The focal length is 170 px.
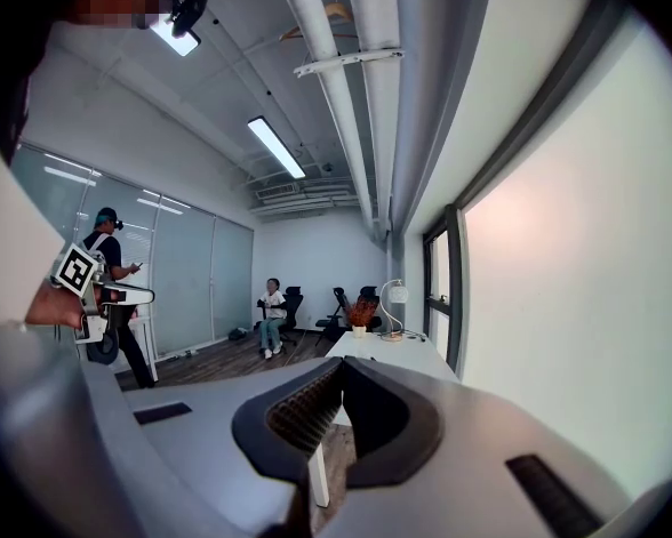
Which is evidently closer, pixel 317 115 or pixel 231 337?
pixel 317 115

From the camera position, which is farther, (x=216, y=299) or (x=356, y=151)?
(x=216, y=299)

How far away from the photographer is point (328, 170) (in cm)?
258.0

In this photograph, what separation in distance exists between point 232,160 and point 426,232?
12.056 ft

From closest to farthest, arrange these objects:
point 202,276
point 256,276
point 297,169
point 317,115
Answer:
point 317,115 → point 297,169 → point 202,276 → point 256,276

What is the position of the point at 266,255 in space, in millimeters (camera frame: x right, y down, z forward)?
(-1625, -327, 3936)

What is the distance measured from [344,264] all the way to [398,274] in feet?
3.653

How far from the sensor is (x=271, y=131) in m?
1.627

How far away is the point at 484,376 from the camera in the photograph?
0.789 meters

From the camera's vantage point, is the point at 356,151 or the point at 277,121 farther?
the point at 277,121

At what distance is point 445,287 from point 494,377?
3.539 feet

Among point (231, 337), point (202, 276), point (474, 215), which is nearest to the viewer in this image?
point (474, 215)

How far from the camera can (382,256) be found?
3348 mm

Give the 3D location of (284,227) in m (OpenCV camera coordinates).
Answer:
(-1.219, -0.964, 3.938)

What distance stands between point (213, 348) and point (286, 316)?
144.2cm

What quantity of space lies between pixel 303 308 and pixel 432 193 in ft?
10.754

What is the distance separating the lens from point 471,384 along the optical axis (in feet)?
3.003

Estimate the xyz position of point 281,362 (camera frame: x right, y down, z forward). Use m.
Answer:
(-0.794, 1.341, 2.255)

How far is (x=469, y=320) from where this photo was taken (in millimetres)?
1080

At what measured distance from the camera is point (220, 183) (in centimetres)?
287.9

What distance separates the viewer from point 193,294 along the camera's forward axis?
246.3 cm

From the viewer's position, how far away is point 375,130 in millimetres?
835

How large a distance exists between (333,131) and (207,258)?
115.84 inches
